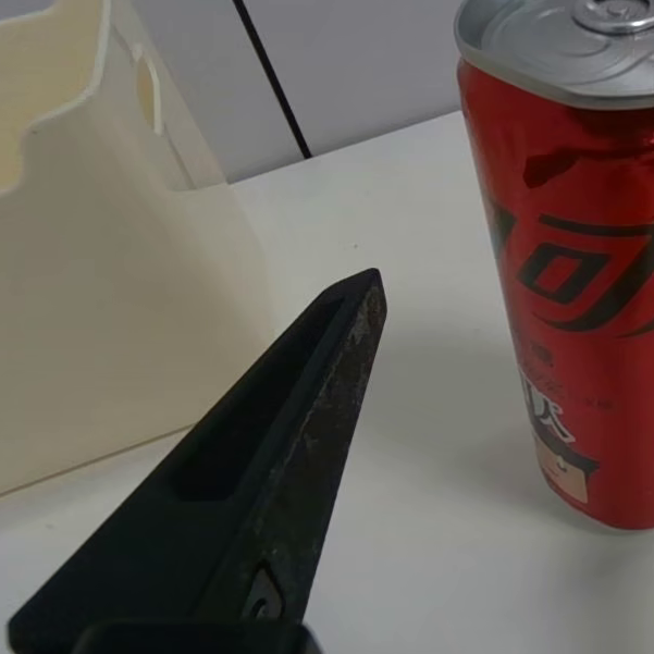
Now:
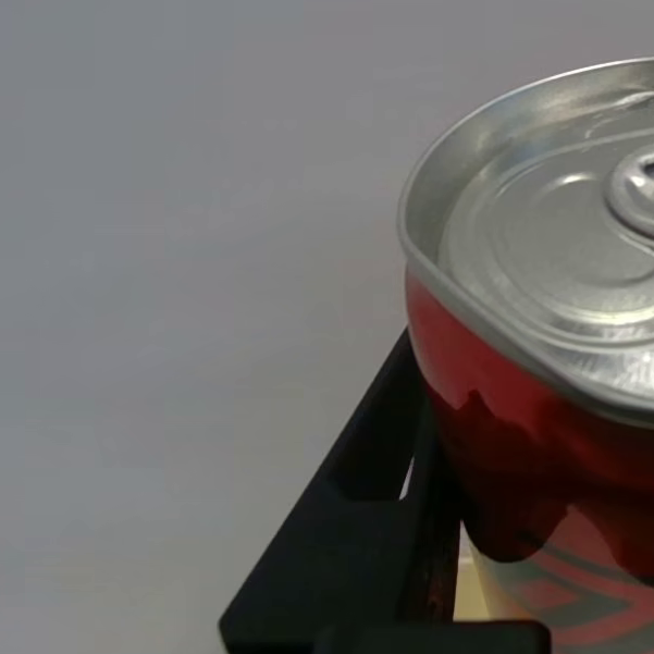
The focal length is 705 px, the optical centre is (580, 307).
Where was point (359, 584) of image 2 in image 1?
on the gripper
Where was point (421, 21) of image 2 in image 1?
out of view
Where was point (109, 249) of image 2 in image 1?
out of view
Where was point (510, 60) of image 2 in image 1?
out of view
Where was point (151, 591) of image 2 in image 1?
out of view
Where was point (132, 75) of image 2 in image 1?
out of view
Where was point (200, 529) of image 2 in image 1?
out of view
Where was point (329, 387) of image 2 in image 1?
out of view
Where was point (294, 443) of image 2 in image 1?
out of view
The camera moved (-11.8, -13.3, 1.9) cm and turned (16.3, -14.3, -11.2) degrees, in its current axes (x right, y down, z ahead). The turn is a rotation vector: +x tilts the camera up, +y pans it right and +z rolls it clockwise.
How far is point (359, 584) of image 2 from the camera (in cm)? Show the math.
Match in image 1: it moves with the camera, so can't triangulate
Estimated depth: about 7.4 cm
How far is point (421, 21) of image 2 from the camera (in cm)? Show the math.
Match in image 1: out of view, so can't triangulate
Estimated depth: about 19.8 cm
